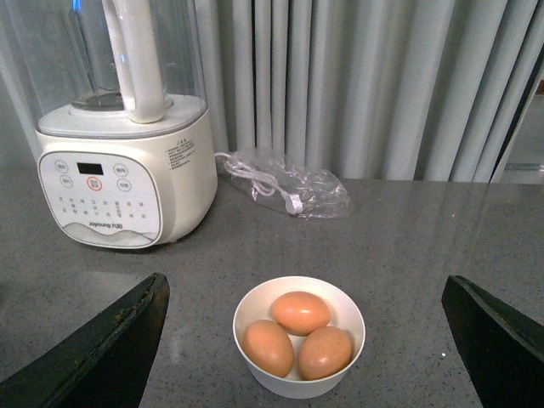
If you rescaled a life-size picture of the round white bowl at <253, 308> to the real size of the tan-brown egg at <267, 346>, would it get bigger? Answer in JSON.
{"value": "no"}
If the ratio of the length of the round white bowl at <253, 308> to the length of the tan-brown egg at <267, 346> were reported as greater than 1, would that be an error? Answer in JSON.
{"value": "no"}
